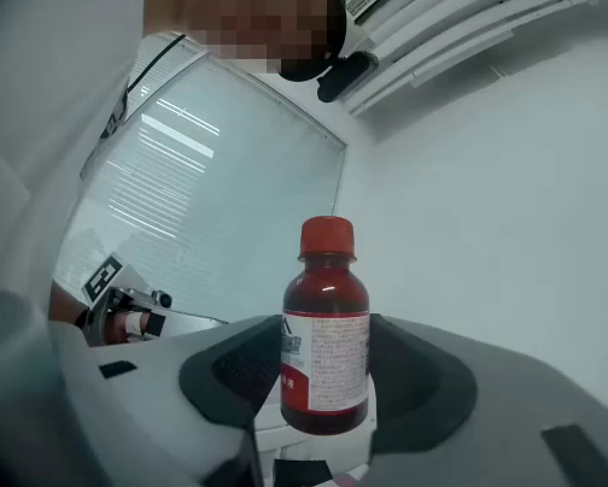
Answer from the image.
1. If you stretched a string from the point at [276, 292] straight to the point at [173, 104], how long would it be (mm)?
Best guess: 970 millimeters.
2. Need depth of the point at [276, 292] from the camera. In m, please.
0.783 meters or so.
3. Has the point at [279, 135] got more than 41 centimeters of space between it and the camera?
yep
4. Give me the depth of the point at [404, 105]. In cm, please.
The camera is 94.6 centimeters from the point at [404, 105].
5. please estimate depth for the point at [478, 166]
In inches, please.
Around 19.4 inches.
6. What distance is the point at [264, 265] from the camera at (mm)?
770 millimeters, roughly.
